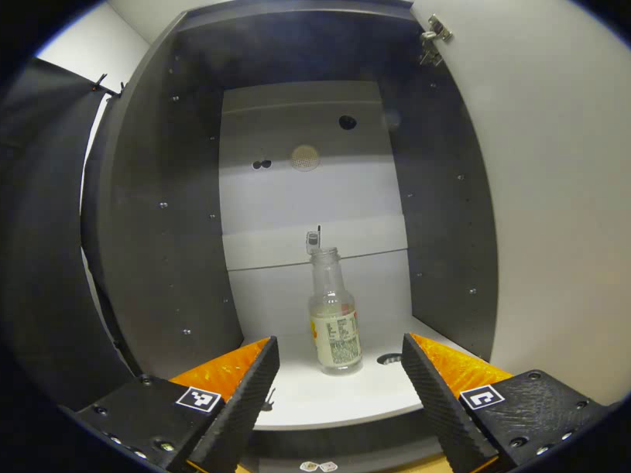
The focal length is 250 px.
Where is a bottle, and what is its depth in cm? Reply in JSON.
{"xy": [334, 313], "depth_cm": 28.0}
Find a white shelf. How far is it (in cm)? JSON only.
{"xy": [332, 402], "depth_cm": 21.1}
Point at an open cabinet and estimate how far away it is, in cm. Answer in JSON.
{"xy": [162, 205], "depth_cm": 21.4}
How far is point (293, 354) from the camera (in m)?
0.341
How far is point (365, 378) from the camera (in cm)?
25.8
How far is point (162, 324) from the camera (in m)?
0.174
